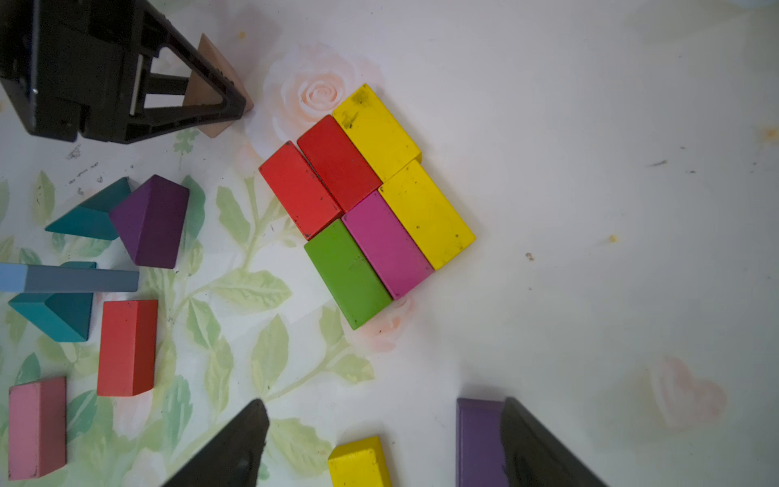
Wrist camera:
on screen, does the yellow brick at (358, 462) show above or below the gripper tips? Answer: below
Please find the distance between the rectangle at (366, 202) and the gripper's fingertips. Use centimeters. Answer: 11.3
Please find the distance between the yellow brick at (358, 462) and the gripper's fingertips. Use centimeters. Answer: 8.8
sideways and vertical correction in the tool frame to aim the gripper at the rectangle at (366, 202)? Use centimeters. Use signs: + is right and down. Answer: -1.2, -3.8
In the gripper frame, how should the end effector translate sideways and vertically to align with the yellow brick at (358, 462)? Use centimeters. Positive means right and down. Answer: -1.4, 8.2
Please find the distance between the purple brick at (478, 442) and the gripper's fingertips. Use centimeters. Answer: 8.8
